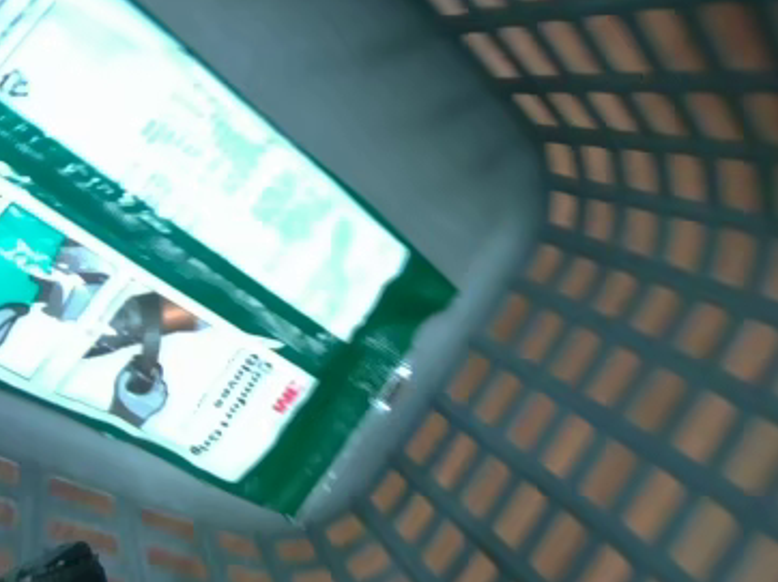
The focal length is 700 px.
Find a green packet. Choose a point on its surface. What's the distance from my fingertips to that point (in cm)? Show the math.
Where the fingertips would meet: at (464, 581), depth ≈ 9.5 cm
Green packet: at (61, 215), depth ≈ 23.3 cm
Ahead = object depth - fingertip depth = 23.3 - 9.5 = 13.8 cm
Right of the fingertips ≈ -13.7 cm
Down from the fingertips ≈ -7.4 cm
Distance = √(ahead² + right² + down²) = √(13.8² + (-13.7)² + (-7.4)²) = 20.8 cm
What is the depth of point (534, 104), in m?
0.290
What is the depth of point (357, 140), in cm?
28.6
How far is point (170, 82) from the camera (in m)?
0.240
